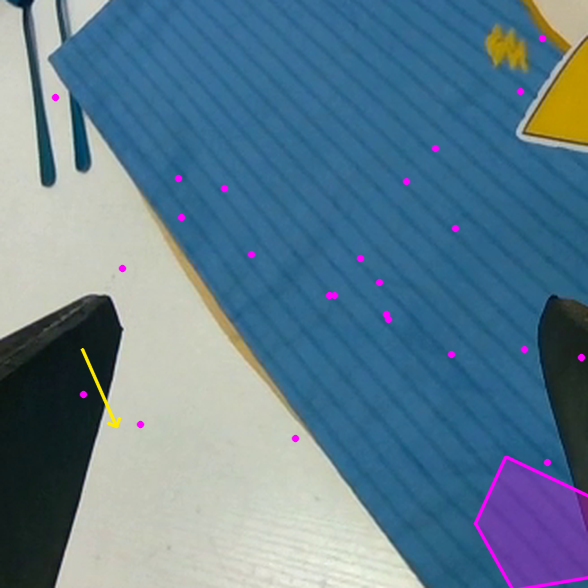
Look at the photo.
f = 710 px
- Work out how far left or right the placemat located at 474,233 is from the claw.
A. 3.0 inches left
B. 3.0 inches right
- B
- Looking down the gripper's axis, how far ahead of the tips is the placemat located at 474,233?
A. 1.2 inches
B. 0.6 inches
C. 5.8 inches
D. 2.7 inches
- C
